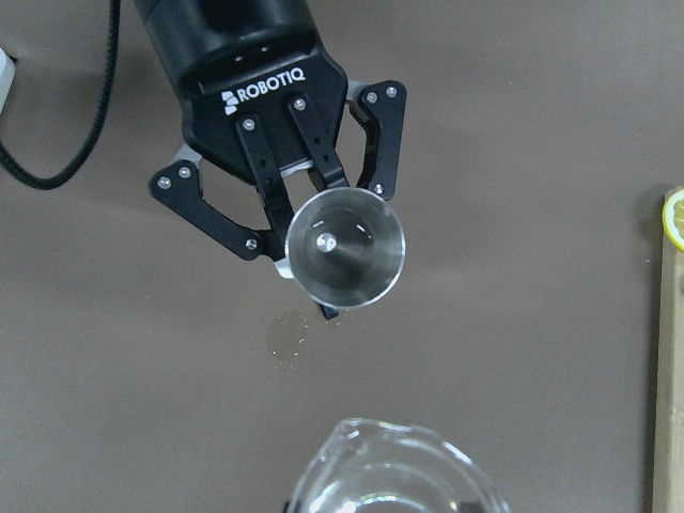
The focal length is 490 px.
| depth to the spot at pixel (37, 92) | 426 millimeters |
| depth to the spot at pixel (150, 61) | 438 millimeters |
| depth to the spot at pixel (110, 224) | 402 millimeters |
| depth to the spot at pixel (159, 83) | 433 millimeters |
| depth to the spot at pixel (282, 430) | 371 millimeters |
